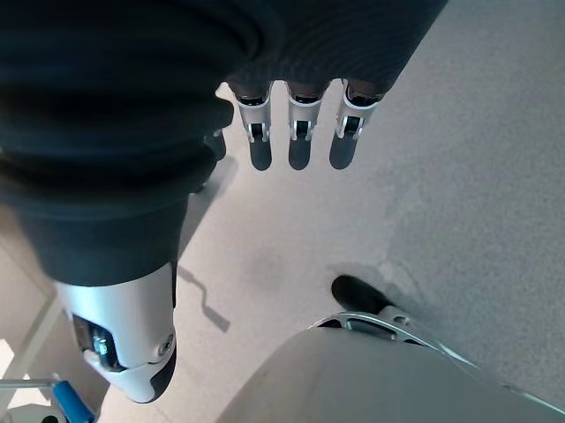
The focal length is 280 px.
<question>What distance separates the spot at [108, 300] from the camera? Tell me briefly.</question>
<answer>About 9.4 centimetres.</answer>
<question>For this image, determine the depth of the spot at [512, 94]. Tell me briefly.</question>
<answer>The depth is 57.8 centimetres.</answer>
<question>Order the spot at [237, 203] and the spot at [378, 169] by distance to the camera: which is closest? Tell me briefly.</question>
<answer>It's the spot at [378, 169].</answer>
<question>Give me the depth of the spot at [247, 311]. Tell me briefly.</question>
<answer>Maybe 65.8 centimetres.</answer>
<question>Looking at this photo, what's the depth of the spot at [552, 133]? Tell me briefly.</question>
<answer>It's about 53.7 centimetres away.</answer>
